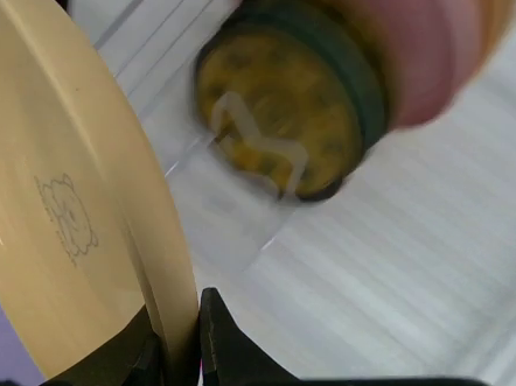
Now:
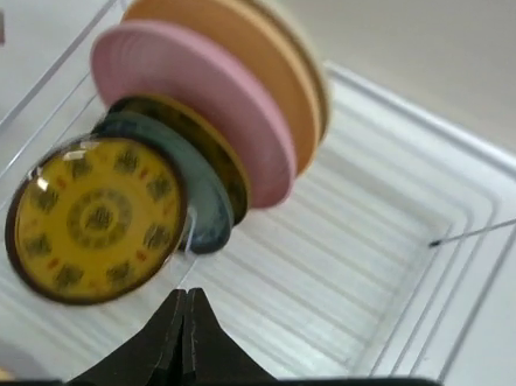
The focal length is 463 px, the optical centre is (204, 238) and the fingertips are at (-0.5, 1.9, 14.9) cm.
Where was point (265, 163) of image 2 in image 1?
[426, 66]
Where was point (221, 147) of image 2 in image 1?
[368, 47]
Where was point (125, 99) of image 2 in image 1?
out of view
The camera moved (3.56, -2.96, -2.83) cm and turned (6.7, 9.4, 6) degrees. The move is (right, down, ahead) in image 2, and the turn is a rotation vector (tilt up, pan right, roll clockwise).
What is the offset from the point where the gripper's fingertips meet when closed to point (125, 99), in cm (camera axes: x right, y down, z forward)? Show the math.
Match in image 1: out of view, so can't triangulate
Depth by eye: about 37.1 cm
Right of the camera = (x - centre x) * depth / focal length = (125 - 204) * 37.1 / 463 = -6.3 cm
Down from the camera = (y - centre y) * depth / focal length = (99 - 238) * 37.1 / 463 = -11.1 cm
From the fingertips = (right, down, depth) - fingertips = (-6.3, -11.1, 37.1) - (-0.5, 1.9, 14.9) = (-5.8, -13.0, 22.2) cm
Between the fingers? no
